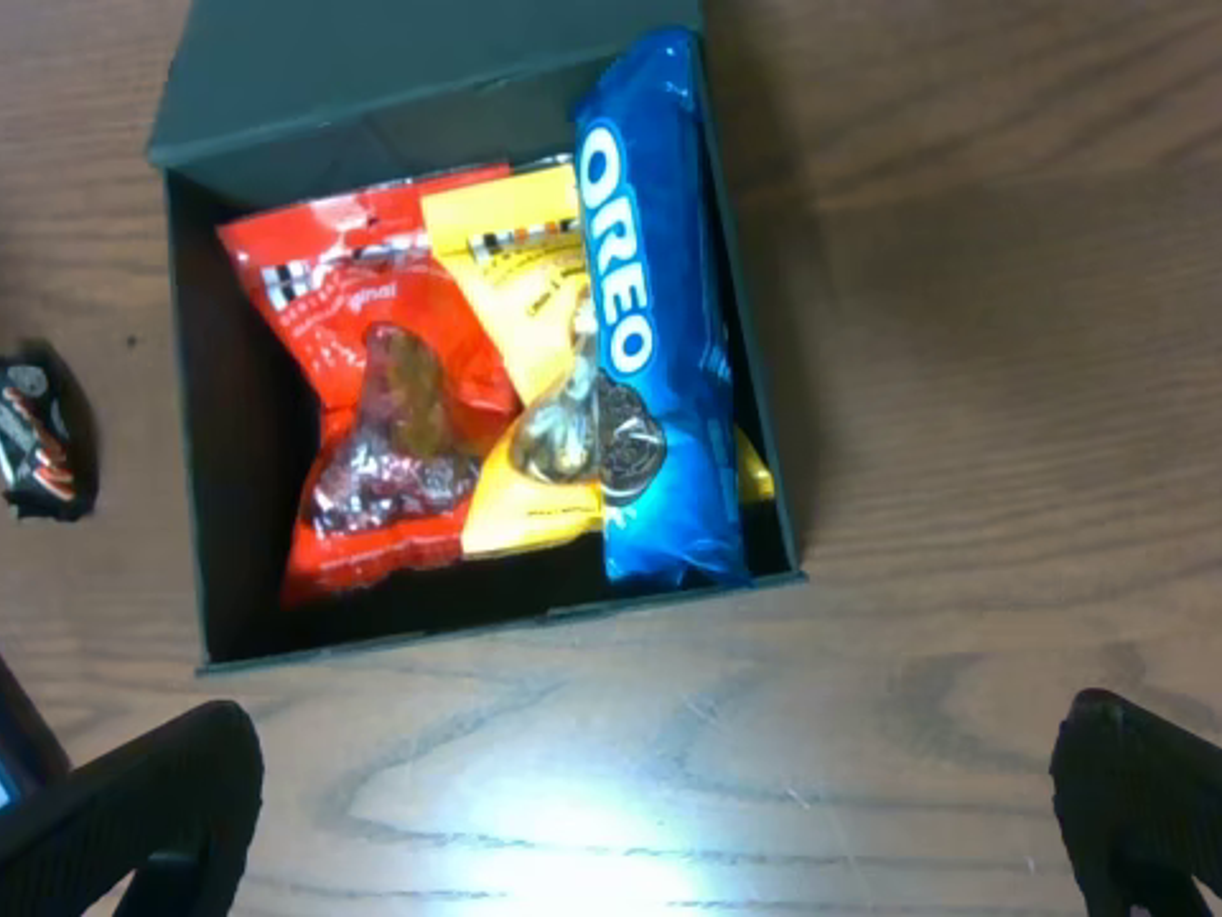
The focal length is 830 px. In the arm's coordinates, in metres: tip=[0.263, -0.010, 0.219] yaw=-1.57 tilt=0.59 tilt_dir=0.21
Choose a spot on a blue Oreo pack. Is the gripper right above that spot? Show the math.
Blue Oreo pack: at (642, 187)
Spot straight below the gripper: (733, 634)
Offset right in the image ≈ -0.023 m
Offset up in the image ≈ 0.141 m
Image right, in the arm's axes = (cos(yaw), sin(yaw)) = (cos(-1.57), sin(-1.57)) = (0.001, -1.000)
Image up, in the arm's axes = (-sin(yaw), cos(yaw)) = (1.000, 0.001)
Move = offset right · image right + offset up · image up = -0.023 · (0.001, -1.000) + 0.141 · (1.000, 0.001) = (0.141, 0.023) m
Goal = tip + move = (0.263, -0.010) + (0.141, 0.023) = (0.404, 0.013) m
Length of the move = √(0.141² + 0.023²) = 0.143 m
Lined up (within 0.02 m)? 0.143 ≥ 0.02, so no
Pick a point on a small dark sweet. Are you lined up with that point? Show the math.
Small dark sweet: at (14, 383)
Spot straight below the gripper: (733, 634)
Offset right in the image ≈ -0.307 m
Offset up in the image ≈ 0.100 m
Image right, in the arm's axes = (cos(yaw), sin(yaw)) = (cos(-1.57), sin(-1.57)) = (0.001, -1.000)
Image up, in the arm's axes = (-sin(yaw), cos(yaw)) = (1.000, 0.001)
Move = offset right · image right + offset up · image up = -0.307 · (0.001, -1.000) + 0.100 · (1.000, 0.001) = (0.100, 0.307) m
Goal = tip + move = (0.263, -0.010) + (0.100, 0.307) = (0.363, 0.297) m
Length of the move = √(0.100² + 0.307²) = 0.323 m
Lined up (within 0.02 m)? 0.323 ≥ 0.02, so no
